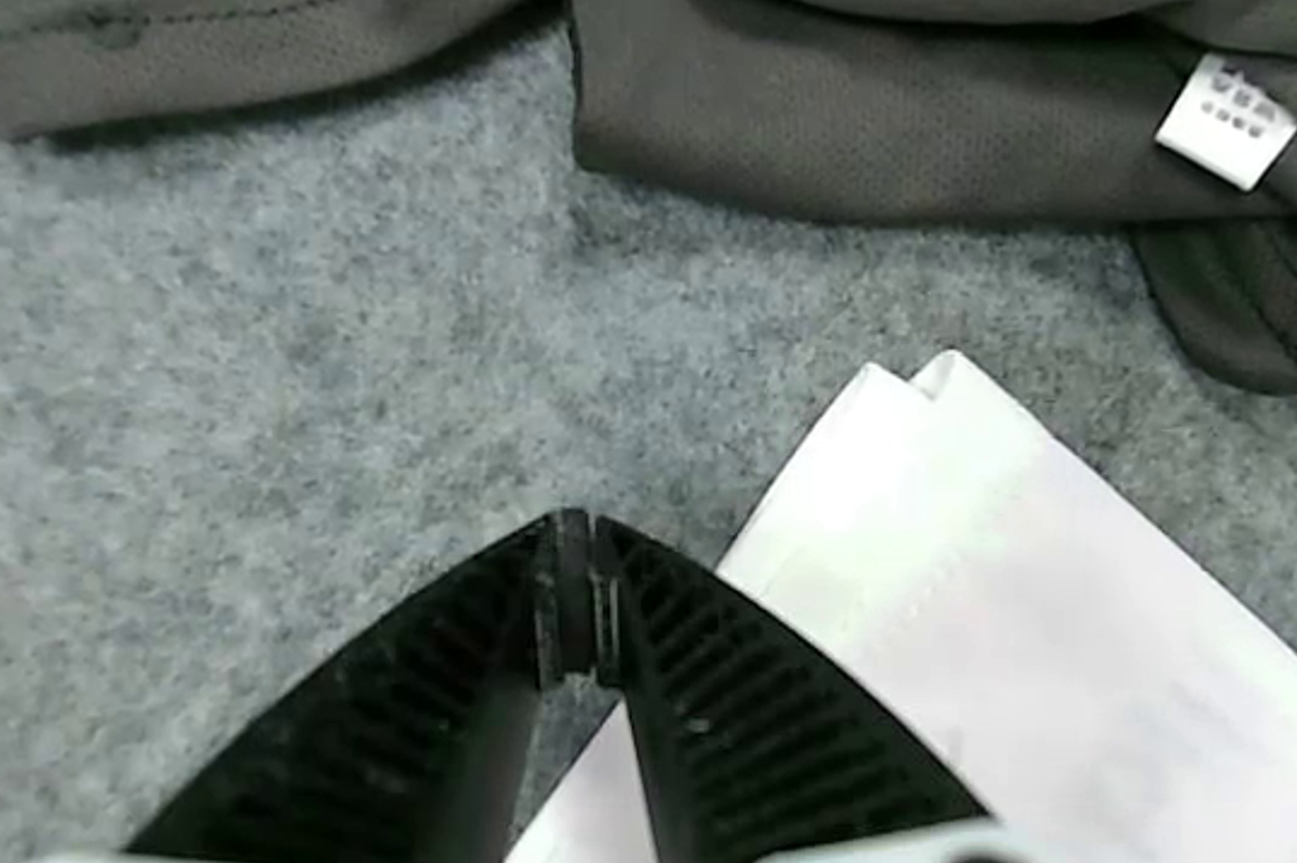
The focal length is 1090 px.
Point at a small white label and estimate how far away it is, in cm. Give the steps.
Position in the image: (1228, 121)
Edge pixels: (1179, 92), (1278, 153)
Size in the image = √((1278 - 1179)² + (153 - 92)²) = 116 px
Real size ≈ 1.4 cm
Distance from the camera = focal length × real size / size in the image = 1090 × 1.4 / 116 = 13.2 cm
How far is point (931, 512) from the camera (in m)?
0.16
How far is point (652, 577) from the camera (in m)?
0.12
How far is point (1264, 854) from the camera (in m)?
0.16
